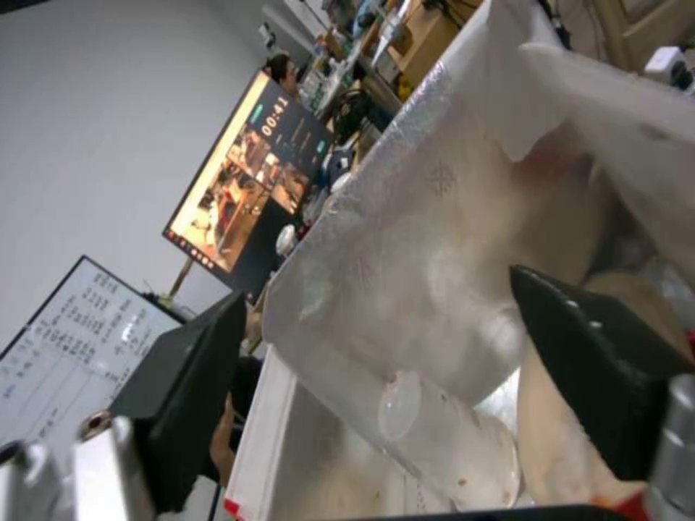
<question>camera to the spot at column 111, row 273 distance pls</question>
<answer>The depth is 8.1 feet.</answer>
<question>camera to the spot at column 62, row 436 distance pls</question>
<answer>The depth is 5.9 feet.</answer>
<question>camera to the spot at column 184, row 174 distance pls</question>
<answer>The depth is 10.5 feet.</answer>
<question>camera to the spot at column 154, row 289 distance pls</question>
<answer>The depth is 8.6 feet.</answer>
<question>camera to the spot at column 150, row 304 distance pls</question>
<answer>The depth is 8.2 feet.</answer>
